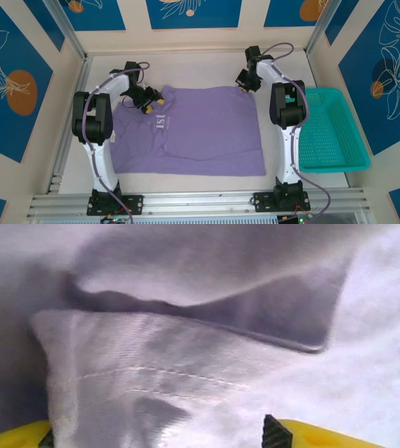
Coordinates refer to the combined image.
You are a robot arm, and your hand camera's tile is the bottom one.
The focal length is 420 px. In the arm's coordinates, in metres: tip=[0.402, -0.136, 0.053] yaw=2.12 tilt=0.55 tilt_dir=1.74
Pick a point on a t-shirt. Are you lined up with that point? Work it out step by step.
T-shirt: pixel (136, 382)
Spot straight below the gripper: (120, 371)
Gap right in the picture ≈ 0.004 m
Gap up in the picture ≈ -0.006 m
Picture right, in the arm's axes = (cos(yaw), sin(yaw)) = (cos(2.12), sin(2.12)) = (-0.522, 0.853)
Picture up, in the arm's axes = (-sin(yaw), cos(yaw)) = (-0.853, -0.522)
Move = gap right · picture right + gap up · picture up = 0.004 · (-0.522, 0.853) + (-0.006) · (-0.853, -0.522) = (0.003, 0.007) m
New position = tip + move = (0.402, -0.136) + (0.003, 0.007) = (0.405, -0.129) m
Distance to move = √(0.003² + 0.007²) = 0.008 m
Lined up (within 0.02 m)? 0.008 < 0.02, so yes
